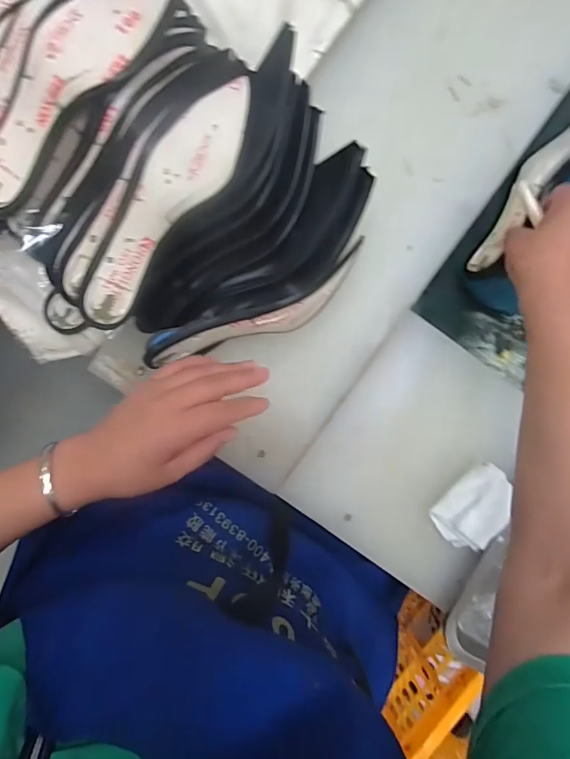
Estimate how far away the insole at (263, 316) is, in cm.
44.1
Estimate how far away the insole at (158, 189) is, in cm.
37.0
